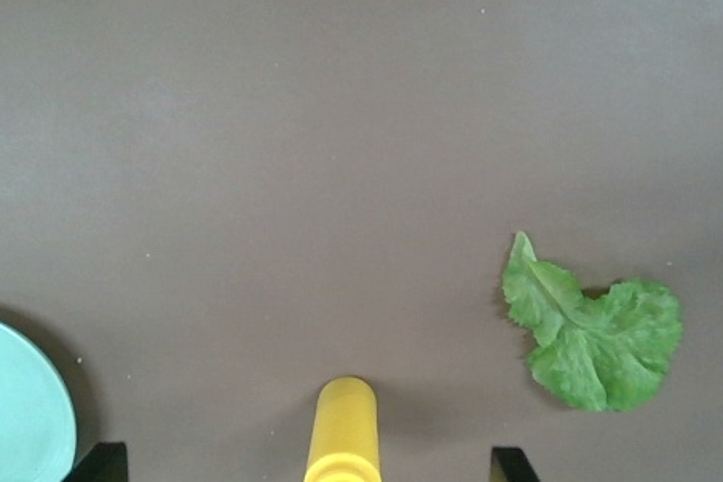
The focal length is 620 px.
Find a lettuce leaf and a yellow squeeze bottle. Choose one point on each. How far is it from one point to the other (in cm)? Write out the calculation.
Lettuce leaf: pixel (604, 351), depth ≈ 48.8 cm
Yellow squeeze bottle: pixel (342, 476), depth ≈ 36.1 cm
Gap across the image ≈ 21.1 cm
Depth gap = 48.8 - 36.1 = 12.7 cm
Total distance = sqrt(gap across the image^2 + depth gap^2) = sqrt(21.1^2 + 12.7^2) = 24.6 cm
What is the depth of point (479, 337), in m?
0.50
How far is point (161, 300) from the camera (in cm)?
49.5
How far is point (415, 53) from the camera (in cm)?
46.5
